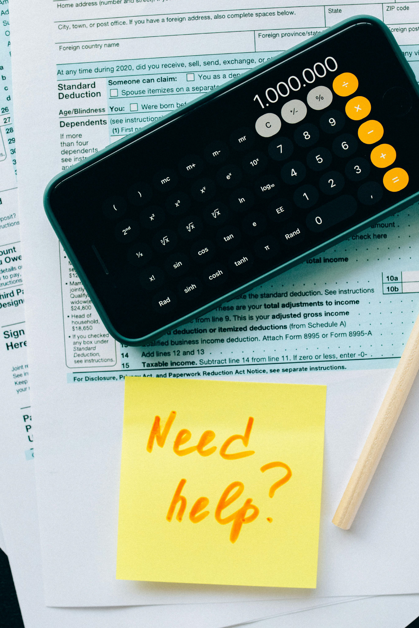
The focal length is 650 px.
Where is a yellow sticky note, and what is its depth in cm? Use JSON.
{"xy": [220, 483], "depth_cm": 24.5}
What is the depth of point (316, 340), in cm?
24.6
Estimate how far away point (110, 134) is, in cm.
24.4
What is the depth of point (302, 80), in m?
0.235
